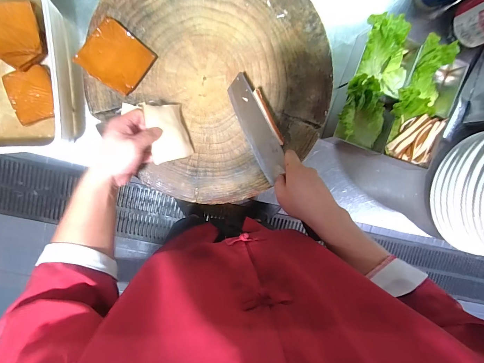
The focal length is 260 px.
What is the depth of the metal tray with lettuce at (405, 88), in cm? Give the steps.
Endpoints: (404, 14), (353, 145)
True size ≈ 31.5 cm
Apparent size = sqrt((404 - 353)^2 + (145 - 14)^2) = 141 px
Distance from the camera = focal length * true size / apparent size = 260 * 31.5 / 141 = 58.1 cm
